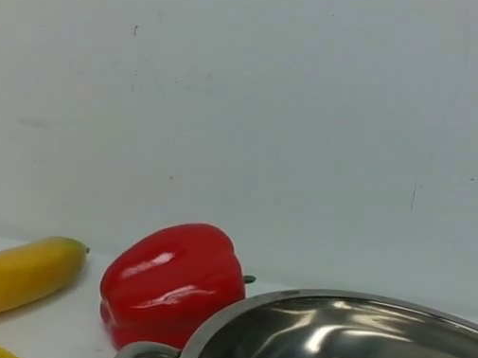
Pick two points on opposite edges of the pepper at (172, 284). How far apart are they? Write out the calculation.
True size ≈ 9.4 cm
Opposite edges: (108, 333), (231, 241)
Size in the image = sqrt((231 - 108)^2 + (333 - 241)^2) = 154 px
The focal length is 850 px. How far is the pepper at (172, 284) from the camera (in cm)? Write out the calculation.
Distance from the camera = focal length * true size / size in the image = 850 * 9.4 / 154 = 51.9 cm
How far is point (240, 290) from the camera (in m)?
0.52
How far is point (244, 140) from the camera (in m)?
0.60
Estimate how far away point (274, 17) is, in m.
0.56
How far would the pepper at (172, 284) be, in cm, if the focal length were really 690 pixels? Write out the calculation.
Distance from the camera = focal length * true size / size in the image = 690 * 9.4 / 154 = 42.1 cm
